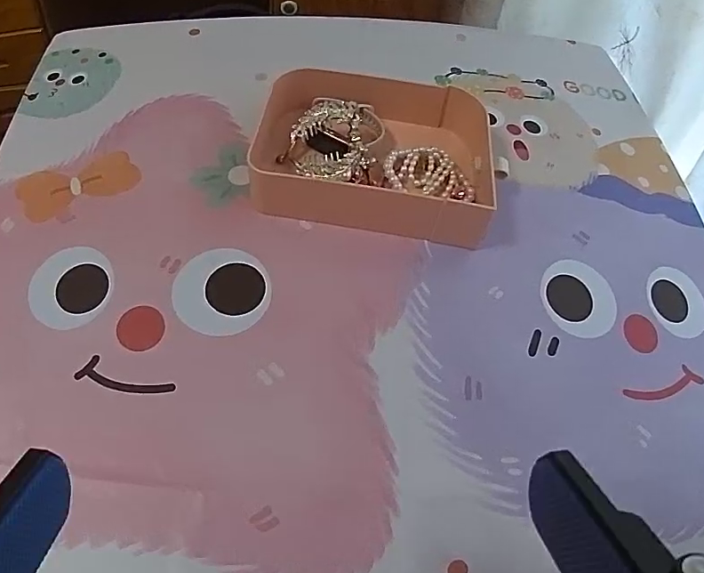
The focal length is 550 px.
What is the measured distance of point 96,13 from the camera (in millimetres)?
1119

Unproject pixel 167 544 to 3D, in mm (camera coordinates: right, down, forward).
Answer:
(-104, 150, 279)

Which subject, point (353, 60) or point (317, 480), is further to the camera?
point (353, 60)

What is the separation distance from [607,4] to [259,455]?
653 millimetres

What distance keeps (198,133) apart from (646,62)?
48.7 centimetres

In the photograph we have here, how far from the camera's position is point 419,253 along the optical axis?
40.2 centimetres

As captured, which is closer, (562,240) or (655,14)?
(562,240)

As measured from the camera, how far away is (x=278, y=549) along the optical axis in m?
0.286

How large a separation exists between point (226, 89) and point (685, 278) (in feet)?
1.489

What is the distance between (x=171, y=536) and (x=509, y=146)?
0.417 metres

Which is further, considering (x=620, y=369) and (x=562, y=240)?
(x=562, y=240)

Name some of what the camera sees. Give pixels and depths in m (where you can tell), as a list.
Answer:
- peach tray (350, 212): 0.393 m
- pearl bracelet (428, 172)

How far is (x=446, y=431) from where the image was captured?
334 millimetres

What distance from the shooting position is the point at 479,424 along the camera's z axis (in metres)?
0.338

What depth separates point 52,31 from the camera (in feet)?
3.220

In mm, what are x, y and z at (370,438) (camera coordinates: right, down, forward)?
(12, 93, 327)

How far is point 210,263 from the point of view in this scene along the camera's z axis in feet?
1.246

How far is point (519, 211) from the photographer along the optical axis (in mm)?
435
